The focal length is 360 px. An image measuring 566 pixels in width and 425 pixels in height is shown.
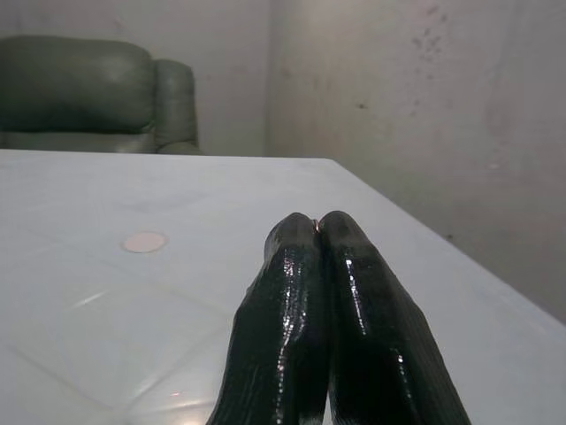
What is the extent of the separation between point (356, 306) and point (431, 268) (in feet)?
1.300

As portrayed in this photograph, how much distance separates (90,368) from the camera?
254 millimetres

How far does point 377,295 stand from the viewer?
65 millimetres

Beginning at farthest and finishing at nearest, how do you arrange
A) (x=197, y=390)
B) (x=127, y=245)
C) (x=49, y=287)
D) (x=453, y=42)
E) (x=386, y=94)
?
(x=386, y=94), (x=453, y=42), (x=127, y=245), (x=49, y=287), (x=197, y=390)

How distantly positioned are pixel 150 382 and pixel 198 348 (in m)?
0.043

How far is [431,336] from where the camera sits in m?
0.065

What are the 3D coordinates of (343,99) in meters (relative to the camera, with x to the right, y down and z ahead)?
(0.171, -0.296, 0.996)

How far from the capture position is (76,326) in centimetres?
29.0

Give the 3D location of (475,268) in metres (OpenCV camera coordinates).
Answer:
(0.232, 0.073, 0.430)

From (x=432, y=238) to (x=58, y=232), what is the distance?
48.1cm

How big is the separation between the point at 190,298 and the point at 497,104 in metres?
0.533

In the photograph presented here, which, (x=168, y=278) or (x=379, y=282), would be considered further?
(x=168, y=278)

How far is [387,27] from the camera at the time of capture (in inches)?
32.54

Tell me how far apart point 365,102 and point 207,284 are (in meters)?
0.699

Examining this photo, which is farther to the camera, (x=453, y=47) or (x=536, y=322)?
(x=453, y=47)

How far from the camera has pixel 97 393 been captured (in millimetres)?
237

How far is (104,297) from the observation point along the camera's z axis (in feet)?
1.073

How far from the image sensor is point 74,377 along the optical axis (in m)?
0.246

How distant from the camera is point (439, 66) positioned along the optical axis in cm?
68.9

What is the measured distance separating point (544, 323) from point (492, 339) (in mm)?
71

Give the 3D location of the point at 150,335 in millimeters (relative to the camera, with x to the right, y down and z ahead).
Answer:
(-104, 102, 288)

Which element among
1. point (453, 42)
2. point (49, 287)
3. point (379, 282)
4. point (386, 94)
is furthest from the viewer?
point (386, 94)

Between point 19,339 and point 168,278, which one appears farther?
point 168,278
